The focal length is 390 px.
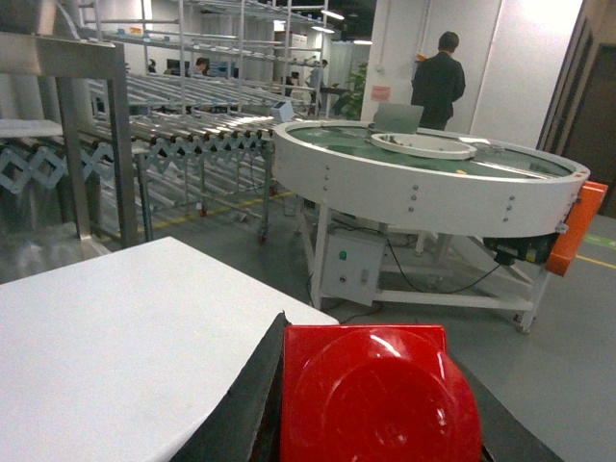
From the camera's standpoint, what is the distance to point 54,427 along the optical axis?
0.418m

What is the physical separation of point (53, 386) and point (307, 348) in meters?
0.533

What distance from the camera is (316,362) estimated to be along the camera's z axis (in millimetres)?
69

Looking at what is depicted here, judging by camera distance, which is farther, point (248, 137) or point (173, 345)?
point (248, 137)

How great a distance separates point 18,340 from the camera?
542 millimetres

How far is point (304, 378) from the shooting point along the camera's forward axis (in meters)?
0.068

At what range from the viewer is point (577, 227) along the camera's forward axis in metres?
1.703

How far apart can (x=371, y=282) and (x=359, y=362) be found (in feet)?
5.693

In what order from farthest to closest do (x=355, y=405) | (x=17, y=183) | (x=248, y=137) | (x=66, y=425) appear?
(x=248, y=137) → (x=17, y=183) → (x=66, y=425) → (x=355, y=405)

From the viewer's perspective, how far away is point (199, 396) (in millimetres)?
473

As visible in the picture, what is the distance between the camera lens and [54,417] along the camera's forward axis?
0.430 meters

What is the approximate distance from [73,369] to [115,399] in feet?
0.289

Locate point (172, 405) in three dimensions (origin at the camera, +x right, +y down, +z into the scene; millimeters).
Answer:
(-166, 196, 455)

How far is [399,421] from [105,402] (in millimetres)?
499

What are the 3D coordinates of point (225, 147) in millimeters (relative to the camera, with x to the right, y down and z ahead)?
(-508, -539, 2241)

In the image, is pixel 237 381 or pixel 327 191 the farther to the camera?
pixel 327 191

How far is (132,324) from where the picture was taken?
1.948ft

